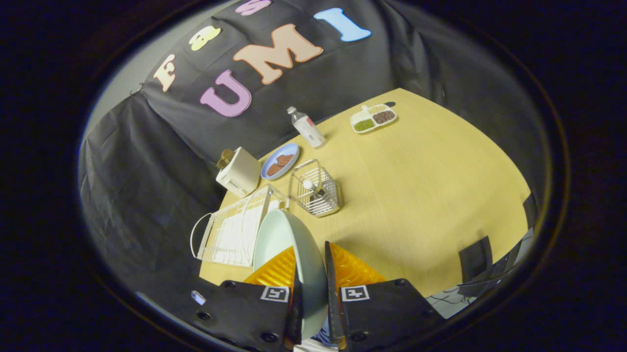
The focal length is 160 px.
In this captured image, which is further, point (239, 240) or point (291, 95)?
point (291, 95)

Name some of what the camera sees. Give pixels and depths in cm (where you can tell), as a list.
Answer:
- plate (286, 244)
- wire basket (316, 190)
- toaster (240, 171): 62.8 cm
- divided tray (373, 118): 49.8 cm
- white wire dish rack (230, 234)
- bottle (306, 127): 52.5 cm

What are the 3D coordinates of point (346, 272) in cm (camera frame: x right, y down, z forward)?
(1.9, 7.0, 9.2)

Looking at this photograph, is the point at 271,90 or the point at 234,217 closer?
the point at 234,217

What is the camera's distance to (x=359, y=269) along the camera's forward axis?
3.65 inches

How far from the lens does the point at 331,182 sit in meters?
0.388

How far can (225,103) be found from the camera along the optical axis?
0.740 m

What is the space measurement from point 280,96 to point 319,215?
770mm

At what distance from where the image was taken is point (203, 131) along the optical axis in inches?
33.72

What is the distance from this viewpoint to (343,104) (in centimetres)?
76.7

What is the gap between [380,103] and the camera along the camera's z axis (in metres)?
0.575

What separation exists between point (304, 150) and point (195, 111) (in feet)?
2.825

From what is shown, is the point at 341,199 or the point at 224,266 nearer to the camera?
the point at 341,199

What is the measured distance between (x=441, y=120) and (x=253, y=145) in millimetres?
1060

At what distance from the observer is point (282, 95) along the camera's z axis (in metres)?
0.740

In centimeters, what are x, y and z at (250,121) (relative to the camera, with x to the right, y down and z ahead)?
(-41.6, -43.0, 86.7)

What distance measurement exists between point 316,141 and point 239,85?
634 millimetres

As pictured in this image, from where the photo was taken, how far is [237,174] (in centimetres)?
61.5
